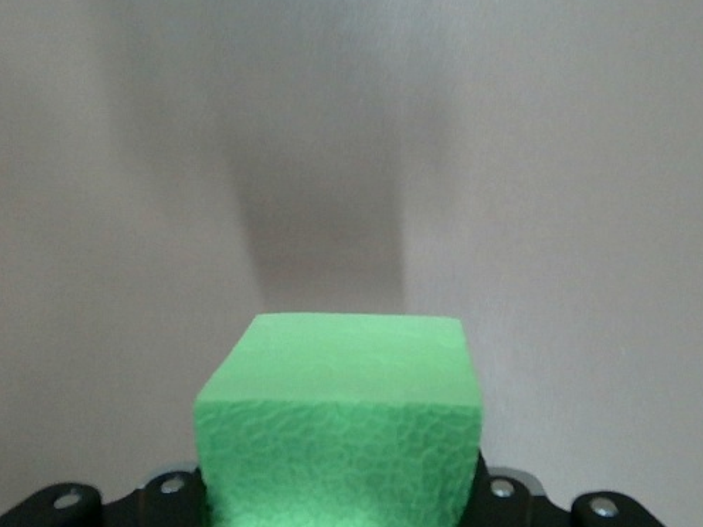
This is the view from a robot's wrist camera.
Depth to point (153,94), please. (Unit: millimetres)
239
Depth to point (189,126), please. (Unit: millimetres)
240
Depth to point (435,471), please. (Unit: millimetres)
113
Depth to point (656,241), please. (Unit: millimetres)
237
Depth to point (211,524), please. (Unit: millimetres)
118
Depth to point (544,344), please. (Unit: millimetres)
250
